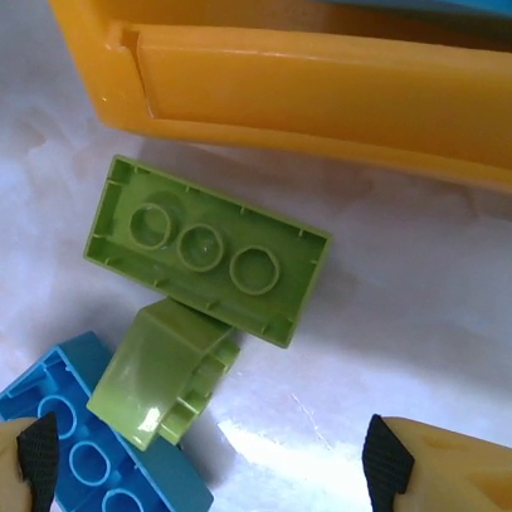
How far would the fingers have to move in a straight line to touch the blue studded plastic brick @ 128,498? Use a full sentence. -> Distance from the claw tips to the blue studded plastic brick @ 128,498 is estimated at 67 millimeters.
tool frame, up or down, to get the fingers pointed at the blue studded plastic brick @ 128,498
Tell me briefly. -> Move down.
